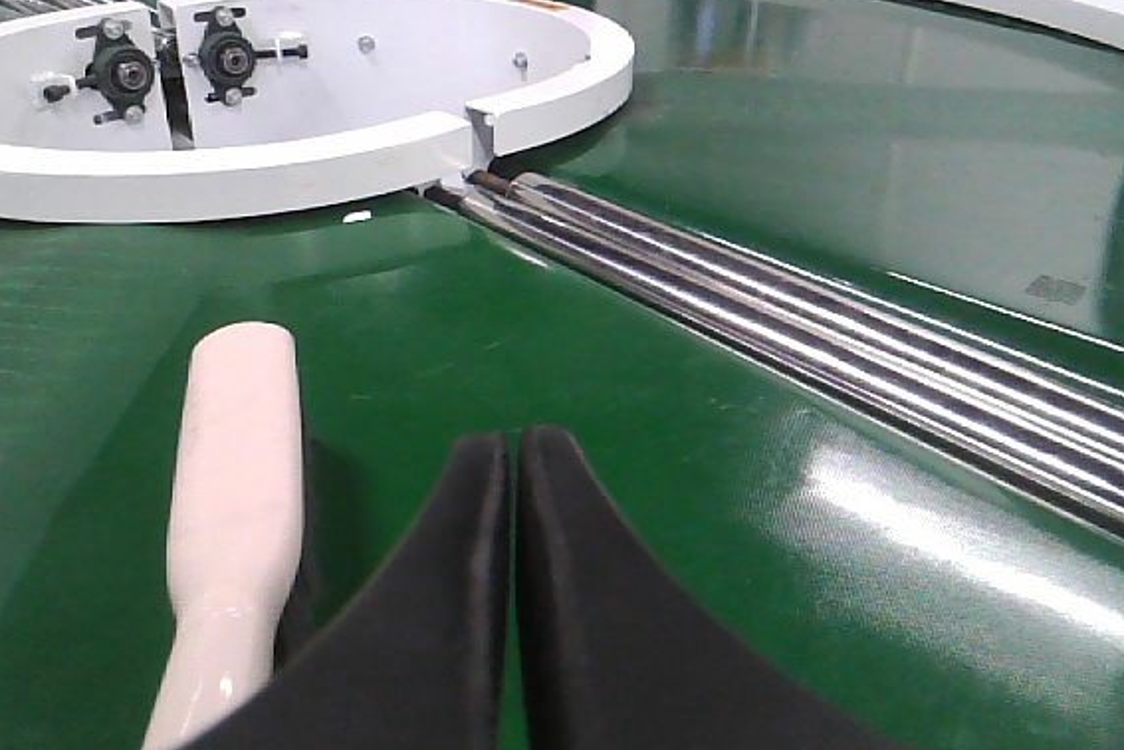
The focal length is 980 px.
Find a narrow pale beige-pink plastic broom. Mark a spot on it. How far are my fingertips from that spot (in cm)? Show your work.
Where the fingertips would meet: at (511, 500), depth ≈ 12.0 cm
Narrow pale beige-pink plastic broom: at (238, 491), depth ≈ 28.5 cm
Ahead = object depth − fingertip depth = 28.5 − 12.0 = 16.5 cm
Right of the fingertips ≈ -7.9 cm
Down from the fingertips ≈ 3.8 cm
Distance = √(ahead² + right² + down²) = √(16.5² + (-7.9)² + 3.8²) = 18.7 cm
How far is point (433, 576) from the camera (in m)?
0.083
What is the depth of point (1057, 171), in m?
0.676
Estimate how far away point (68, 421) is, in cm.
42.0
